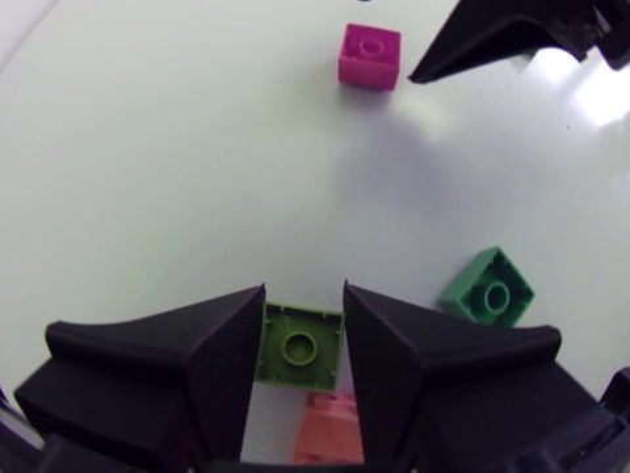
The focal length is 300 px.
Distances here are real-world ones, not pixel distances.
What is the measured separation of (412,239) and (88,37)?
1.099ft

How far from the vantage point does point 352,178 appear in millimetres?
141

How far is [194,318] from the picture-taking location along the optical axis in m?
0.064

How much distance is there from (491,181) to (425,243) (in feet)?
0.174

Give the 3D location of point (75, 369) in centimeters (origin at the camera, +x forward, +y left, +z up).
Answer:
(3.7, 4.3, -2.5)

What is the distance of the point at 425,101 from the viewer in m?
0.147

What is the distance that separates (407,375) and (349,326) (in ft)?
0.171

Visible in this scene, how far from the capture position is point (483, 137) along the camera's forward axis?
14.2 centimetres

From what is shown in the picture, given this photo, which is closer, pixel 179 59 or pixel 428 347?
pixel 428 347

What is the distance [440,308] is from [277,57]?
16.6 cm

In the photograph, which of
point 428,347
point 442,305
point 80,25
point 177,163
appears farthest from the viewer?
point 80,25

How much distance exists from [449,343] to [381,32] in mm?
155

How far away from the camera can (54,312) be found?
0.134 metres

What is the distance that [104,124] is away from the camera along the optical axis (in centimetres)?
15.5

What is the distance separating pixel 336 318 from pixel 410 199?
0.068m

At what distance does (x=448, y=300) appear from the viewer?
11.7 centimetres

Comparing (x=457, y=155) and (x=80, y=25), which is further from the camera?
(x=80, y=25)

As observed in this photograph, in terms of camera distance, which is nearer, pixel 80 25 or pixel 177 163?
pixel 177 163

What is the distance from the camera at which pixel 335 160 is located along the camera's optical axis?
142mm

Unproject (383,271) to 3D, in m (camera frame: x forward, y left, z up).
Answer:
(0.132, -0.031, -0.016)

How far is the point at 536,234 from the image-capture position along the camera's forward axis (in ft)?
0.431

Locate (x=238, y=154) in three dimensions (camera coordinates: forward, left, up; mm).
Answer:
(145, 39, 42)

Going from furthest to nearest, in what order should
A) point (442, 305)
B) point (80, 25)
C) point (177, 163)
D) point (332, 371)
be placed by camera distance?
point (80, 25)
point (177, 163)
point (442, 305)
point (332, 371)
